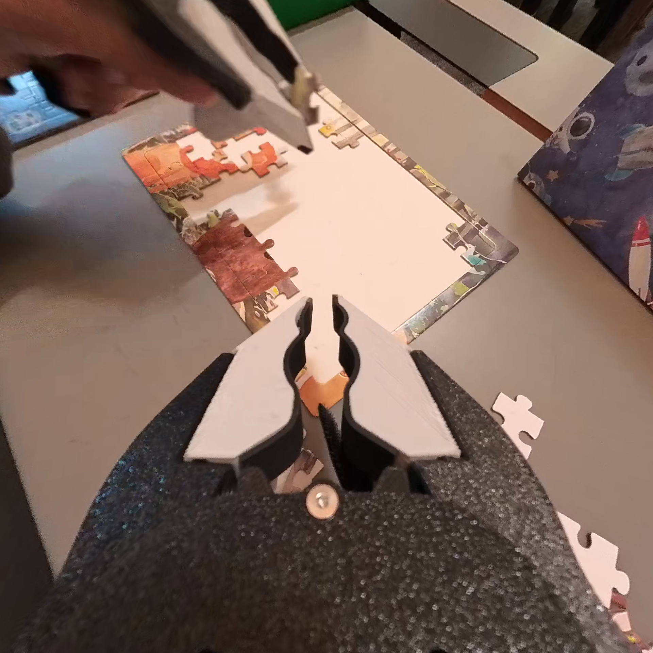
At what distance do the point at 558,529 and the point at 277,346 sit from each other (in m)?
0.08

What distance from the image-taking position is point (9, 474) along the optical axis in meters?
0.16

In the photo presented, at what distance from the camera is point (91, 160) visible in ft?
0.83

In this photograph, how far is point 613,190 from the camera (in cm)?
20.6

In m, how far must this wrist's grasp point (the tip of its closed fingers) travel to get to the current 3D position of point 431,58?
0.38

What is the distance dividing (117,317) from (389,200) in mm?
239

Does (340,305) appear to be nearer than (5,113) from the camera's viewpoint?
Yes

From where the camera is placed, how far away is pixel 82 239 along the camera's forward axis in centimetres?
22.3

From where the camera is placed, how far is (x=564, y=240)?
234 millimetres

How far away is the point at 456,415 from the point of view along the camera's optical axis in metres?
0.07

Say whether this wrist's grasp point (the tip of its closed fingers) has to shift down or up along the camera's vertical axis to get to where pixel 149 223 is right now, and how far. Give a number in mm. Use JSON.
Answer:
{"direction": "up", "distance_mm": 71}

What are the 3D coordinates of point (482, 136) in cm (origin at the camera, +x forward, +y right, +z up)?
(27.8, 15.8, 19.3)

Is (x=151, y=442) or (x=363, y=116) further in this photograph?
(x=363, y=116)

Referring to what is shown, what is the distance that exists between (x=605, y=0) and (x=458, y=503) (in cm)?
164.9

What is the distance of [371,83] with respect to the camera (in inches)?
11.90

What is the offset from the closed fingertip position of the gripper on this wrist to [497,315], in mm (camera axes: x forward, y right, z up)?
(56, 131, -7)

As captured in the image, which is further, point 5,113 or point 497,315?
point 5,113

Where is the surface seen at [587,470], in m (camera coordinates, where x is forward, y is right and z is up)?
(0.172, 0.164, -0.091)

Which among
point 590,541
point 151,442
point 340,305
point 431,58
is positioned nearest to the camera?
point 151,442

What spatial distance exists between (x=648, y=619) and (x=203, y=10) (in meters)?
0.38

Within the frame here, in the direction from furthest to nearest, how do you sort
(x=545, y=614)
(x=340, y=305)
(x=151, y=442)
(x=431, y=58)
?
(x=431, y=58), (x=340, y=305), (x=151, y=442), (x=545, y=614)

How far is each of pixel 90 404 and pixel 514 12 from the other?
0.64m

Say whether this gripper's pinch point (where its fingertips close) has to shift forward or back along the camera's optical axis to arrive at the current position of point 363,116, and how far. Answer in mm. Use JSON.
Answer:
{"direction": "forward", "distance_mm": 131}

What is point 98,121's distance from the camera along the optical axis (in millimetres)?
271

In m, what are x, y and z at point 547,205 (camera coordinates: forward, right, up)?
(0.246, 0.199, 0.109)

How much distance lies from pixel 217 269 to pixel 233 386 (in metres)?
0.16

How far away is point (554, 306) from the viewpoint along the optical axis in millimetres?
212
